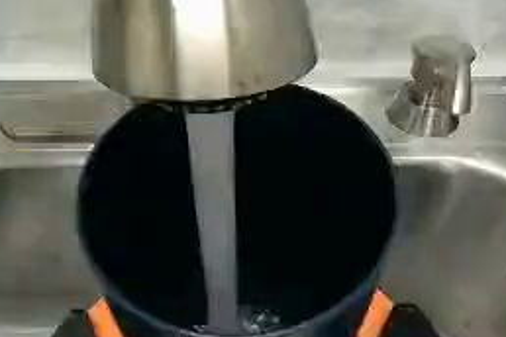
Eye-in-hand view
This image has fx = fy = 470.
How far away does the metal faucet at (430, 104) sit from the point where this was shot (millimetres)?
339 millimetres

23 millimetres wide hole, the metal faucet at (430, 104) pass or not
nope

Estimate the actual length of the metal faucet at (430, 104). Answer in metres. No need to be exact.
0.07 metres

